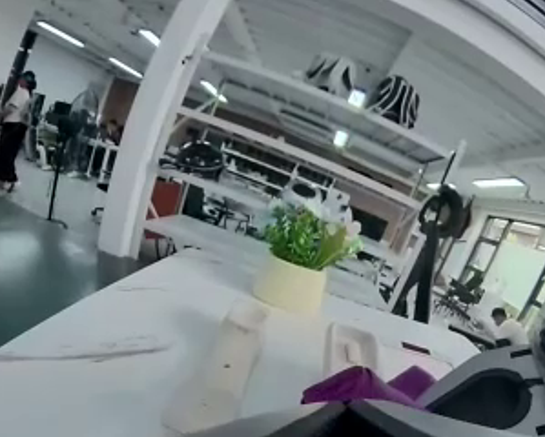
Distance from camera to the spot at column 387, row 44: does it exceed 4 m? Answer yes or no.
no
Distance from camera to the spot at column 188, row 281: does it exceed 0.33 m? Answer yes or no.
yes
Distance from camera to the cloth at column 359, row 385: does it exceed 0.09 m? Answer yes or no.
yes
